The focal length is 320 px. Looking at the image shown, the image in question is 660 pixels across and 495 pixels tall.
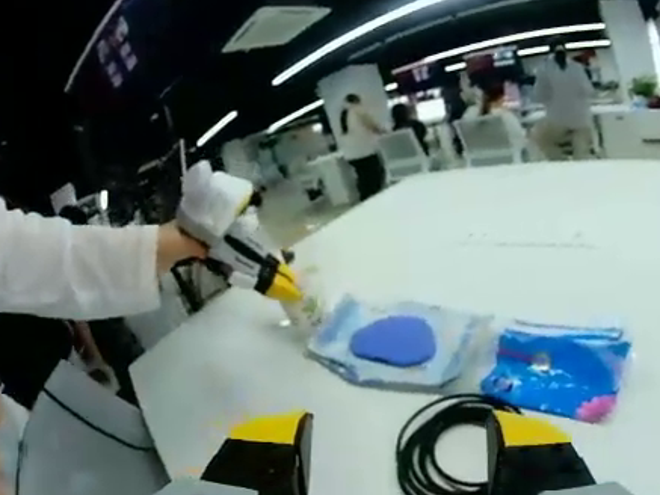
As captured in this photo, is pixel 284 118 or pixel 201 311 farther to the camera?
pixel 284 118

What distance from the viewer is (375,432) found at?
0.829ft

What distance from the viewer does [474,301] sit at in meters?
0.37

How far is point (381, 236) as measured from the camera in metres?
0.72

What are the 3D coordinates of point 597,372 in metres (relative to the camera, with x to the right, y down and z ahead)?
(0.217, 0.104, 0.180)

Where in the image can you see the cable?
[449,455]

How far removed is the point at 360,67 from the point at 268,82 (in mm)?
1612

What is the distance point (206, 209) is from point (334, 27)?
4.39 meters

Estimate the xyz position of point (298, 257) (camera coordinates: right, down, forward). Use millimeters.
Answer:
(-80, 24, 800)

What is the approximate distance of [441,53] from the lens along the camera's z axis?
4480 millimetres

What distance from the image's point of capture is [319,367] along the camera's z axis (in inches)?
14.68

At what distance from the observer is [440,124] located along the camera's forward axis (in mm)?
3373

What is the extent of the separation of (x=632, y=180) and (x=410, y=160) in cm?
245.8

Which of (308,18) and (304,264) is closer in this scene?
(304,264)

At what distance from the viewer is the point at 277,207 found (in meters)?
5.21

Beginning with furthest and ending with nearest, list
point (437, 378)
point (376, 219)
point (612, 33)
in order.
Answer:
point (612, 33)
point (376, 219)
point (437, 378)

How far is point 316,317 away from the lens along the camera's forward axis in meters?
0.43

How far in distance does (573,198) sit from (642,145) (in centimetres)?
266.5
